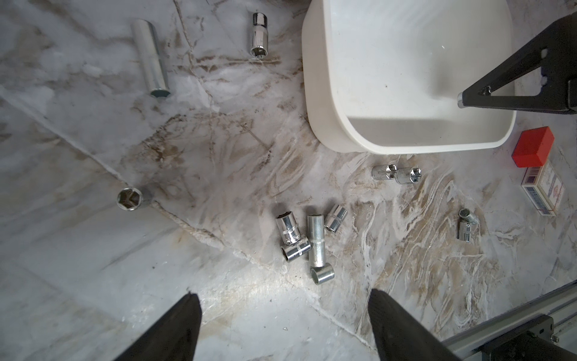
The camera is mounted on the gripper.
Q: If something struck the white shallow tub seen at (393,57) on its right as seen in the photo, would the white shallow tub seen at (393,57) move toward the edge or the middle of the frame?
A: the middle
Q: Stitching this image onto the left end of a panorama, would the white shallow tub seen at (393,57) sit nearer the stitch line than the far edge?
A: yes
